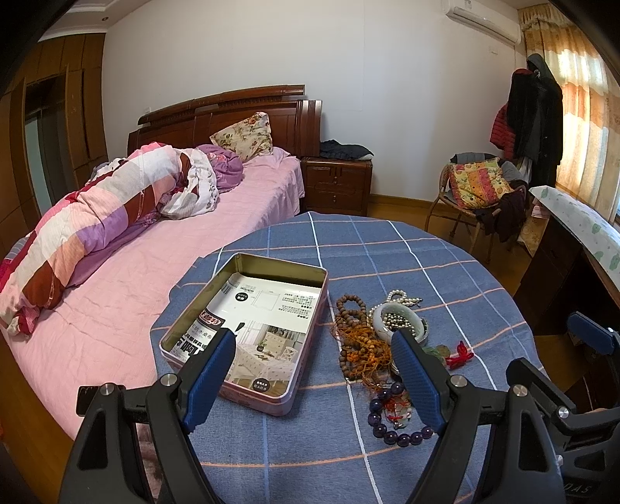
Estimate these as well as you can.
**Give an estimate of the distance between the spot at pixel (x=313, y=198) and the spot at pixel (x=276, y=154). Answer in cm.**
45.0

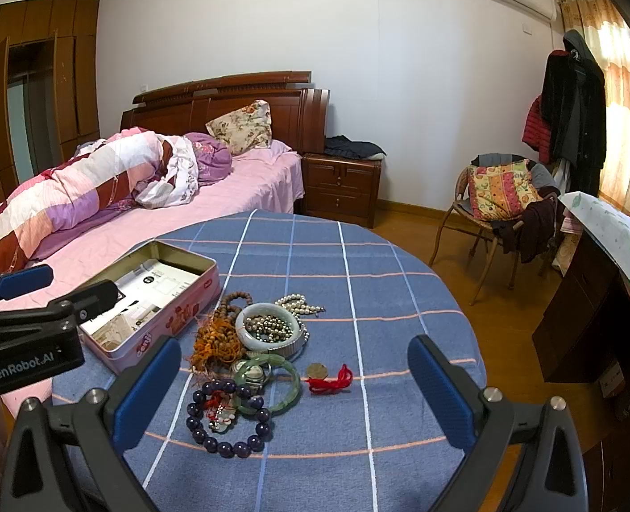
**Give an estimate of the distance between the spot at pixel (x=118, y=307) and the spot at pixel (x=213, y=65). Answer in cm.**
233.9

